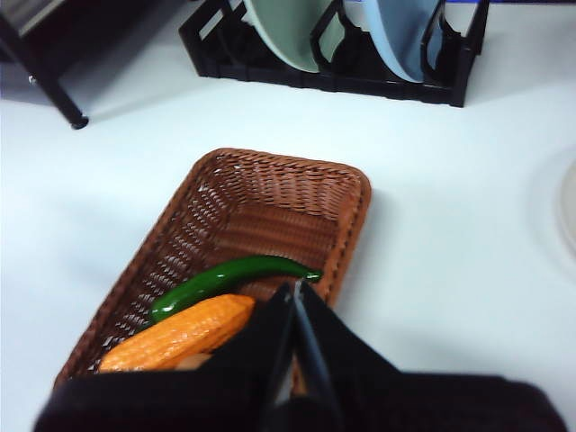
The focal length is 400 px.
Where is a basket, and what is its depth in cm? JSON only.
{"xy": [269, 185], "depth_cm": 44.2}
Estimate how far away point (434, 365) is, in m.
0.34
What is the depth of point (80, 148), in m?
0.61
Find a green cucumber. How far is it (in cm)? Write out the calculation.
Position in the image: (229, 279)
Edges: (152, 304), (300, 263)
Size in pixels = sqrt((300 - 152)^2 + (304 - 263)^2) = 154 px
Real size: about 13.9 cm
Distance from the camera = focal length * real size / size in pixels = 400 * 13.9 / 154 = 36.1 cm
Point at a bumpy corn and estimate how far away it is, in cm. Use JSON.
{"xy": [180, 336], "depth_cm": 33.6}
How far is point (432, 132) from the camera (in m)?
0.49
